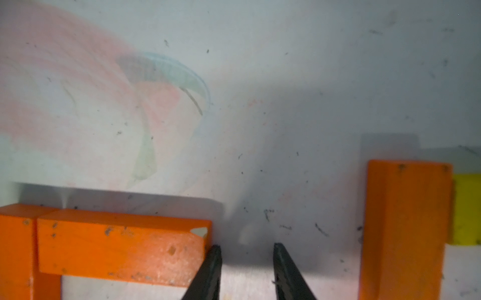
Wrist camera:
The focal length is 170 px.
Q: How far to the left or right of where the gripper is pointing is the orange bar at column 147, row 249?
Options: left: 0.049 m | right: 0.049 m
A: left: 0.049 m
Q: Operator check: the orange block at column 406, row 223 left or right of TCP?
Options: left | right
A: right
